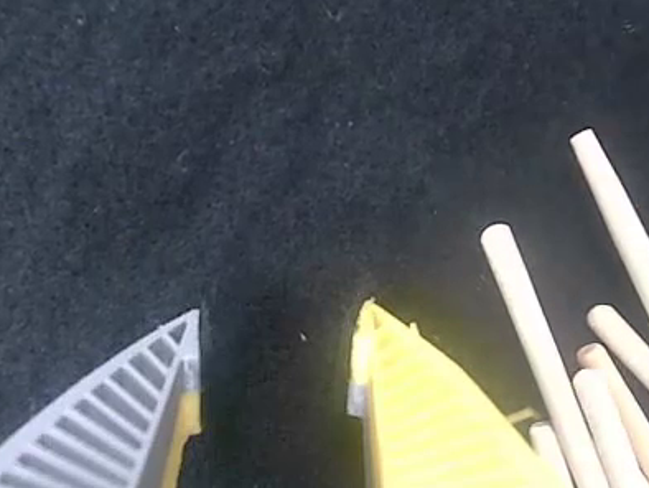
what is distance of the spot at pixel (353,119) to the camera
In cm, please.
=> 14.2 cm
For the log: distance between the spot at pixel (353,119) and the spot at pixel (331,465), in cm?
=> 6.5 cm
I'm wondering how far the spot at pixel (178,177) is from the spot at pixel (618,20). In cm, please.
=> 9.1 cm
